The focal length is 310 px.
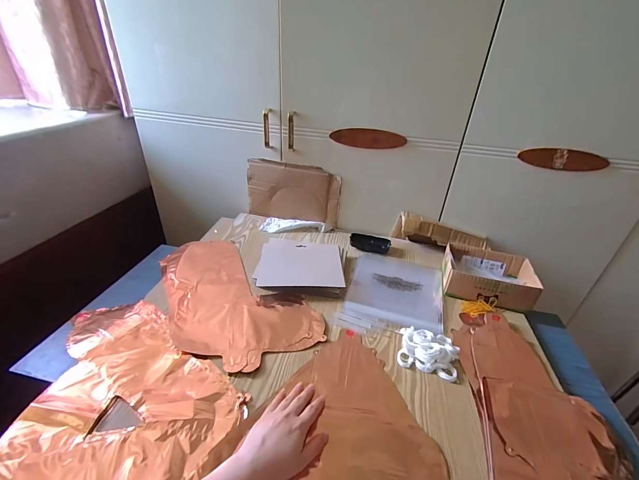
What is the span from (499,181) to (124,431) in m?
0.932

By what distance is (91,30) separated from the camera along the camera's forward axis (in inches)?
40.31

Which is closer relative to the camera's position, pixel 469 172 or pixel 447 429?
pixel 447 429

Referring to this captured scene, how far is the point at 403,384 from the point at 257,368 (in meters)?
0.248

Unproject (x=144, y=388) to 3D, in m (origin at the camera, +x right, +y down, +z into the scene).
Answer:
(-0.274, 0.233, 0.479)

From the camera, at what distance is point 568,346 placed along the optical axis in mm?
625

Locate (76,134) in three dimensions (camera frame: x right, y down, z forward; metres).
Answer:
(-0.756, -0.328, 0.949)

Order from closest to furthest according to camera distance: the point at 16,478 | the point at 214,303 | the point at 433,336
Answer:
the point at 16,478, the point at 433,336, the point at 214,303

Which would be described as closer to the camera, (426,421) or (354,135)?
(426,421)

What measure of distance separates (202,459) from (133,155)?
108.9 centimetres

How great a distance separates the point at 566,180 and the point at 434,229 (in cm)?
33.9

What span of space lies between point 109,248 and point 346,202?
0.872m

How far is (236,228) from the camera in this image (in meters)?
0.909

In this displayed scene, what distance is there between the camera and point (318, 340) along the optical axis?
0.574 meters

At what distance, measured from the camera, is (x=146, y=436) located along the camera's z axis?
1.371 feet

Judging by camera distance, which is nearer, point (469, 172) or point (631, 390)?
point (469, 172)

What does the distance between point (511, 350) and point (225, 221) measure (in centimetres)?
79.2

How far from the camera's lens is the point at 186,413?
44.7 centimetres

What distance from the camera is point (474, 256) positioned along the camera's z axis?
774mm

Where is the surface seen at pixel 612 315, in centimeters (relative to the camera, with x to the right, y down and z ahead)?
(98.9, 25.4, 103.1)

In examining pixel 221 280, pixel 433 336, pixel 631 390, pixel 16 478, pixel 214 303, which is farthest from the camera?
pixel 631 390

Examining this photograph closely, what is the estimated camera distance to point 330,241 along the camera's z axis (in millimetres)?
874

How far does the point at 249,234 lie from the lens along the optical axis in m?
0.883
